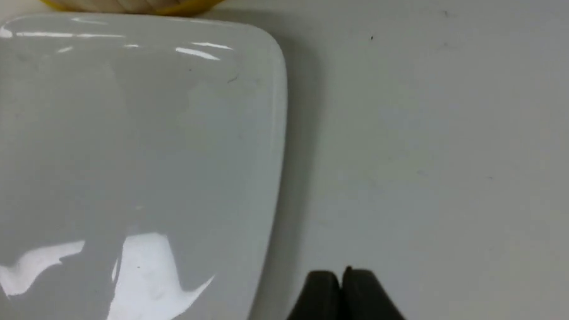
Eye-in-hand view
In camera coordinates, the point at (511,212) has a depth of 12.6 inches.
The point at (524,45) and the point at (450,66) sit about 1.8 inches from each other.
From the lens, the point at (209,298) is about 13.8 inches away.
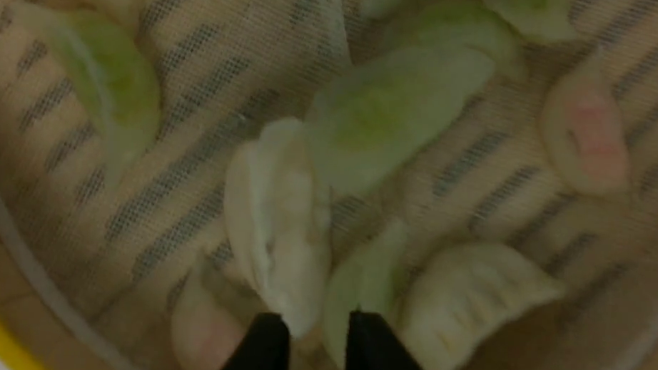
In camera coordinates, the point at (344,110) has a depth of 6.7 inches.
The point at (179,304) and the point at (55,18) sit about 3.2 inches from each other.
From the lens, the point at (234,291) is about 6.6 inches away.
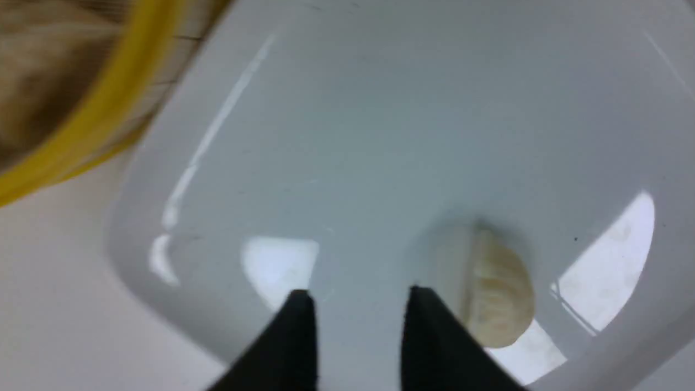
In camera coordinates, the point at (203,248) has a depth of 8.3 inches.
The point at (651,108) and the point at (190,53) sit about 7.4 inches from each other.
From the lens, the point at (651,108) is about 8.4 inches away.
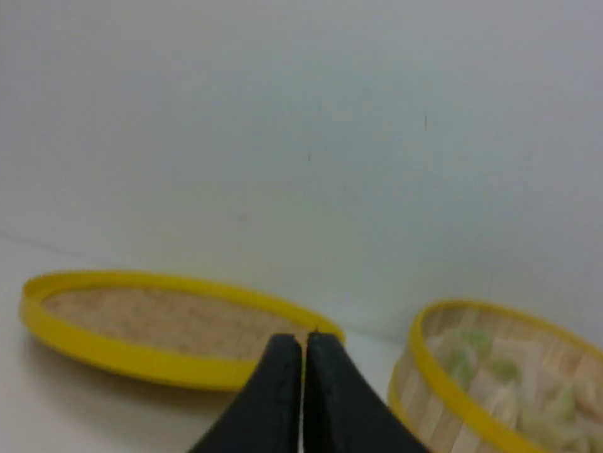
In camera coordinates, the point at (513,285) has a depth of 25.3 inches.
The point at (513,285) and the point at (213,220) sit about 13.5 inches from each other.
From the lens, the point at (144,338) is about 16.7 inches away.
